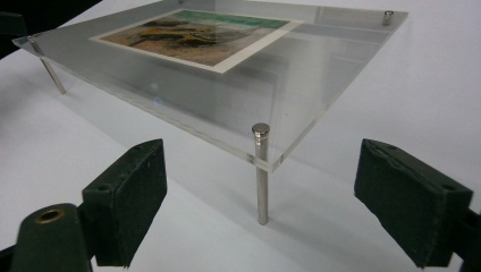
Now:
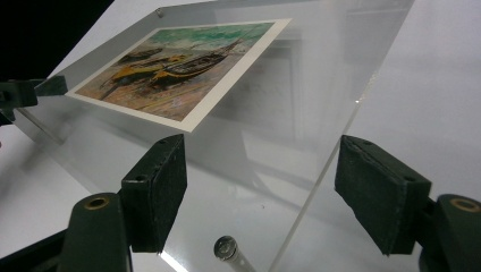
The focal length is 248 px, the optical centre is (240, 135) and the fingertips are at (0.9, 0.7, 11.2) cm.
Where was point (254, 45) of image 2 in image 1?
[274, 32]
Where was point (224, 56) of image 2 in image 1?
[247, 34]
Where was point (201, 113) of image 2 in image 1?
[231, 64]
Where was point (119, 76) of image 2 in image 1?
[146, 34]
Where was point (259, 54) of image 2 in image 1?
[277, 37]
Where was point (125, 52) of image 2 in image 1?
[150, 19]
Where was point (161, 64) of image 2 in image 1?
[188, 31]
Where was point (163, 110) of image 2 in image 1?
[195, 58]
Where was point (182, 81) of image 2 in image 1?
[210, 44]
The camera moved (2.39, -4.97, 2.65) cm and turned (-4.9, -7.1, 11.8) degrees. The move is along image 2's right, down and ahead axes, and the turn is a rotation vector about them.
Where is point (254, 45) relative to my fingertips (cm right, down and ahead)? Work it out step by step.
In image 1: (274, 32)
Lens distortion: small
Corrected for the turn = (274, 32) rotated by (4.9, 7.1, -11.8) degrees = (282, -5)
Disparity in y = -5 - 45 = -50 px
Pixels from centre = -5 - 135 = -140 px
Depth = (focal length * move down - pixels from centre * move ahead) / disparity = (248 * (-4.97) - (-140) * 2.65) / (-50) = (-1232.56 - (-371)) / (-50) = -861.56 / (-50) = 17.2 cm
Right of the camera = (x - centre x) * depth / focal length = (254 - 240) * 17.2 / 248 = 1.0 cm
Down from the camera = (y - centre y) * depth / focal length = (45 - 135) * 17.2 / 248 = -6.2 cm
From the fingertips = (right, down, depth) - fingertips = (1.0, -6.2, 17.2) - (0.9, 0.7, 11.2) = (0.1, -6.9, 6.0) cm
Is that point where the fingertips would close? no
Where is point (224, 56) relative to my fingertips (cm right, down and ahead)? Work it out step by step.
In image 1: (247, 34)
Lens distortion: small
Corrected for the turn = (247, 34) rotated by (4.9, 7.1, -11.8) degrees = (255, 5)
Disparity in y = 5 - 56 = -51 px
Pixels from centre = 5 - 135 = -130 px
Depth = (focal length * move down - pixels from centre * move ahead) / disparity = (248 * (-4.97) - (-130) * 2.65) / (-51) = (-1232.56 - (-344.5)) / (-51) = -888.06 / (-51) = 17.4 cm
Right of the camera = (x - centre x) * depth / focal length = (224 - 240) * 17.4 / 248 = -1.1 cm
Down from the camera = (y - centre y) * depth / focal length = (56 - 135) * 17.4 / 248 = -5.5 cm
From the fingertips = (right, down, depth) - fingertips = (-1.1, -5.5, 17.4) - (0.9, 0.7, 11.2) = (-2.0, -6.2, 6.2) cm
Is that point where the fingertips would close? no
